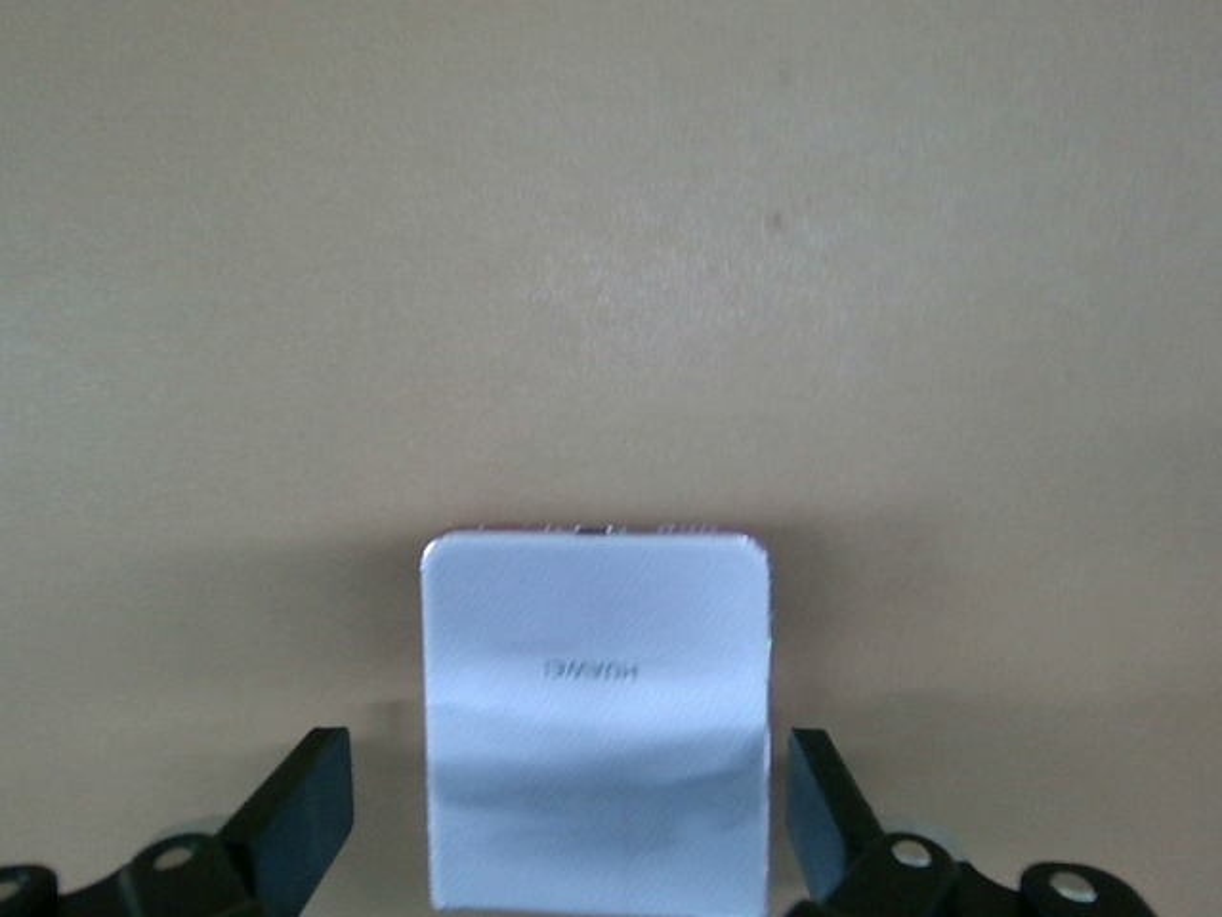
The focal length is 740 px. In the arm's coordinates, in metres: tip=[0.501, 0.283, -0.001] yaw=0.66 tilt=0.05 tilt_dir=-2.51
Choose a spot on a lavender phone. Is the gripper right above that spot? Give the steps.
Lavender phone: at (596, 717)
Going straight down, the gripper lands at: (570, 746)
Error right in the image ≈ 0.007 m
Error up in the image ≈ 0.010 m
Image right, in the arm's axes = (cos(yaw), sin(yaw)) = (cos(0.66), sin(0.66)) = (0.790, 0.613)
Image up, in the arm's axes = (-sin(yaw), cos(yaw)) = (-0.613, 0.790)
Move = error right × image right + error up × image up = 0.007 × (0.790, 0.613) + 0.010 × (-0.613, 0.790) = (-0.001, 0.012) m
Goal = tip + move = (0.501, 0.283) + (-0.001, 0.012) = (0.500, 0.295) m
Length of the move = √((-0.001)² + 0.012²) = 0.012 m
Lined up (within 0.02 m)? 0.012 < 0.02, so yes
